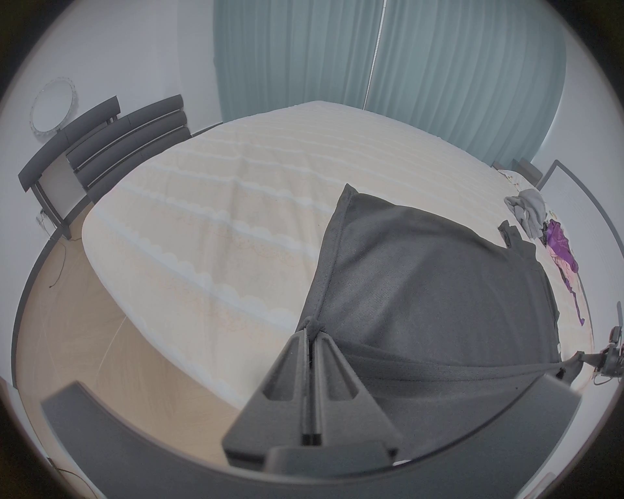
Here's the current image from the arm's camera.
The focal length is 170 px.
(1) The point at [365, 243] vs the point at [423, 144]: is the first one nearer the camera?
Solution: Yes.
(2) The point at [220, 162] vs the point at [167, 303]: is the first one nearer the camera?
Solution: No.
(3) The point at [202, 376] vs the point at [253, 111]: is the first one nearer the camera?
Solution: Yes.
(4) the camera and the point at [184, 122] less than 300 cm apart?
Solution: Yes.
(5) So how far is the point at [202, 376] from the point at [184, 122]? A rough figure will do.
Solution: About 219 cm.
